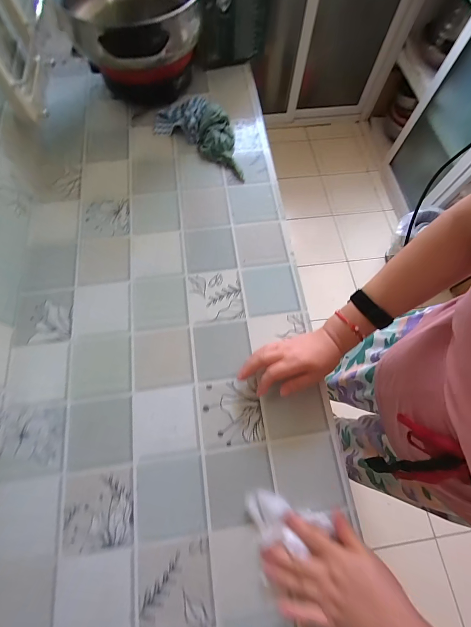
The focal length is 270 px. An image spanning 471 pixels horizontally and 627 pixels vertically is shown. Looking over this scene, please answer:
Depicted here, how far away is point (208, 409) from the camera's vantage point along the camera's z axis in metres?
0.422

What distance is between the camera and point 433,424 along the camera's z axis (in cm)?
32.1

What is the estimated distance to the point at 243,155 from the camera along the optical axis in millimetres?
609

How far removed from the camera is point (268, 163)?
601 mm

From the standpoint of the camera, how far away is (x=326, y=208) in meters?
1.839

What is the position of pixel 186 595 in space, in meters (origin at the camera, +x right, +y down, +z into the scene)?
(-0.062, 0.356, 0.341)

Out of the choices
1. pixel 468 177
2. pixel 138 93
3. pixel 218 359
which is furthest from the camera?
pixel 468 177

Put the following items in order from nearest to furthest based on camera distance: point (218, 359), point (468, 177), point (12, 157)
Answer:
point (218, 359)
point (12, 157)
point (468, 177)

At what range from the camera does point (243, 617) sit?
13.30 inches

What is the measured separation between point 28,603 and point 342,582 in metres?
0.396

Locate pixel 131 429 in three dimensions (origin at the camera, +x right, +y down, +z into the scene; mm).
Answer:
(-157, 175, 407)

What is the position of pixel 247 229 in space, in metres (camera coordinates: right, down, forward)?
(0.024, -0.171, 0.545)

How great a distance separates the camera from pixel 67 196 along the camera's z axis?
56.5 centimetres

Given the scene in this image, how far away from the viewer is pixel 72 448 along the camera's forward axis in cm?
39.5

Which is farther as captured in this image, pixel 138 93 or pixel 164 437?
pixel 138 93

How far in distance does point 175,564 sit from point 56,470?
0.209 m

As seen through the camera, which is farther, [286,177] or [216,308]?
[286,177]

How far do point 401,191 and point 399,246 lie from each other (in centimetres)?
73.3

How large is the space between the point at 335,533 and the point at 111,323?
454mm

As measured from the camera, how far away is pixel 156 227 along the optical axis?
21.09 inches

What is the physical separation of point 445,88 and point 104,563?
2029mm

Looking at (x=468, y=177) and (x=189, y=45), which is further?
(x=468, y=177)
